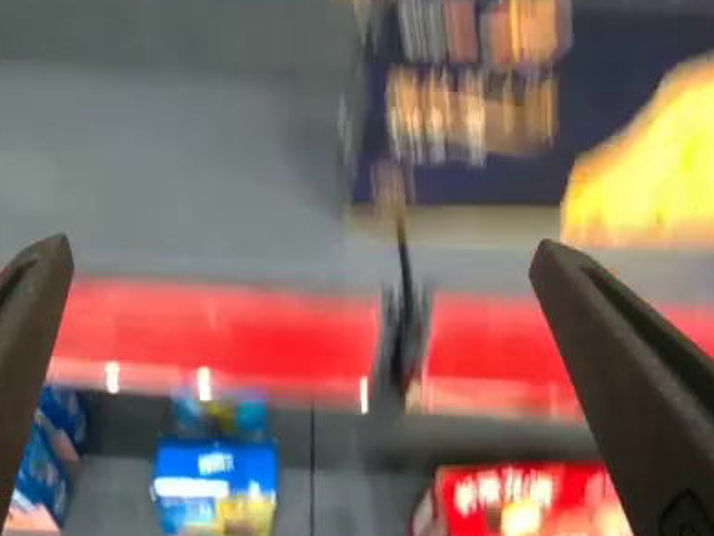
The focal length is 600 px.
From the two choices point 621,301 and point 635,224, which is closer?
point 621,301

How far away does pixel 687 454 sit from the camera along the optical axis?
86 millimetres

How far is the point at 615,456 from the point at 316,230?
0.537 ft

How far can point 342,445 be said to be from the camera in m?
0.60

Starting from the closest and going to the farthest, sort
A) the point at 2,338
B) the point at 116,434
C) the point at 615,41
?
the point at 2,338, the point at 615,41, the point at 116,434

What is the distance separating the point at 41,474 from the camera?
46.3 centimetres

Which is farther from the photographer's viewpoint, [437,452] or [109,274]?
[437,452]

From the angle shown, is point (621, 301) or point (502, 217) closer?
point (621, 301)

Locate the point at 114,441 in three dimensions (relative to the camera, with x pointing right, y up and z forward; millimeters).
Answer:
(-241, -173, 566)

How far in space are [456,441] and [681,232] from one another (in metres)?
0.40

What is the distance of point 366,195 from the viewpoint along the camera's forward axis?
241mm

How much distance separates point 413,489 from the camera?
1.901 ft

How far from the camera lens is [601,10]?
19.3cm

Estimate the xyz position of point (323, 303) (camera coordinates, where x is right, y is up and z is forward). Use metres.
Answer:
(-0.013, -0.014, 0.229)

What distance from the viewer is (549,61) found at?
0.20m

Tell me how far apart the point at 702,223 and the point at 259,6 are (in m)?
0.25

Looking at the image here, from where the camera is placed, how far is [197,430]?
0.56 meters

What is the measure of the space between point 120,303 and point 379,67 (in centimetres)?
12.9

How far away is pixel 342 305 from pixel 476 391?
0.229ft

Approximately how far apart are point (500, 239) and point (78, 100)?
0.702 ft

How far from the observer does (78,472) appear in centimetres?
53.9

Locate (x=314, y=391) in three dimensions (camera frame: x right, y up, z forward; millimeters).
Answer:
(-18, -52, 251)

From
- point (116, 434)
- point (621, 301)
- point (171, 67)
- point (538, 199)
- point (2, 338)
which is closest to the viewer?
point (2, 338)
